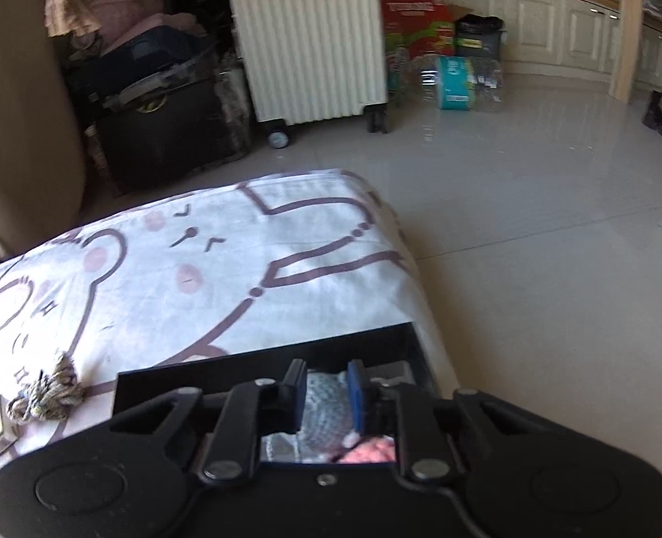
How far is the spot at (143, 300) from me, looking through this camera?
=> Somewhere near 337mm.
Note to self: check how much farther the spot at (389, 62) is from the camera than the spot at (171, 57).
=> Looks like 295mm.
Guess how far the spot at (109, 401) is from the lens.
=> Close to 256mm.
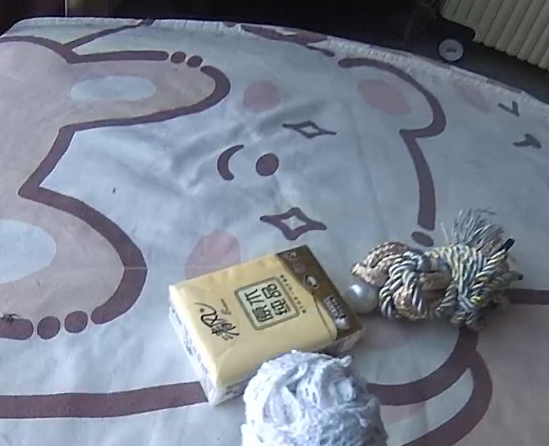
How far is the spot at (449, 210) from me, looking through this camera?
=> Somewhere near 344mm.
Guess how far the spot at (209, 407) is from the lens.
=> Close to 218mm.
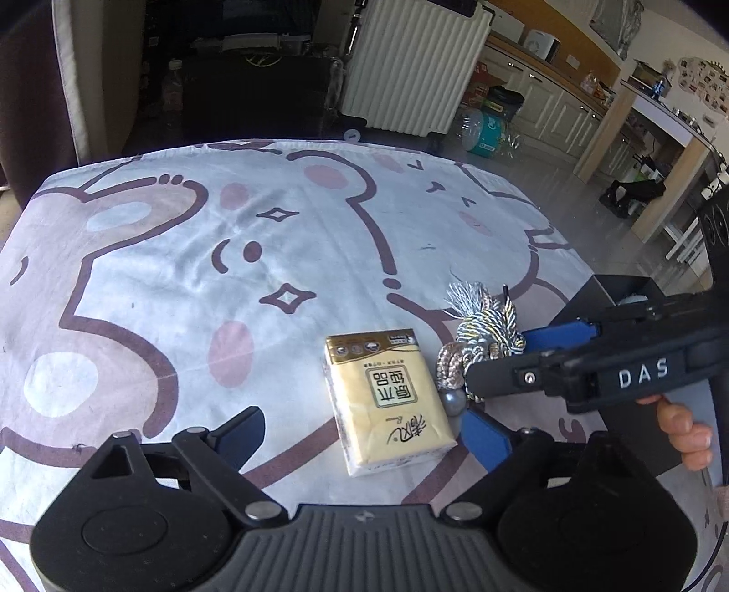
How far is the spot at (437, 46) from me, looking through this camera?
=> Somewhere near 643mm.
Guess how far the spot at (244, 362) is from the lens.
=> Close to 188mm.
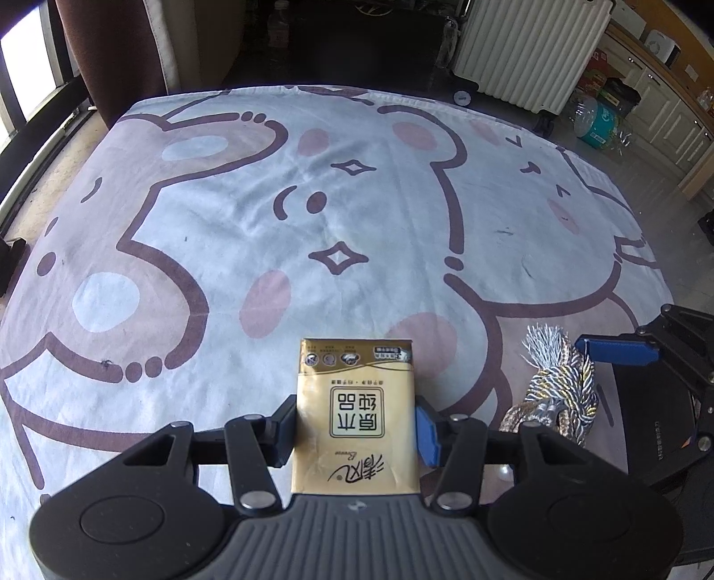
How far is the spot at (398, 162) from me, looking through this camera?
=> Somewhere near 272mm.
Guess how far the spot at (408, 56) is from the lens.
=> Close to 568mm.
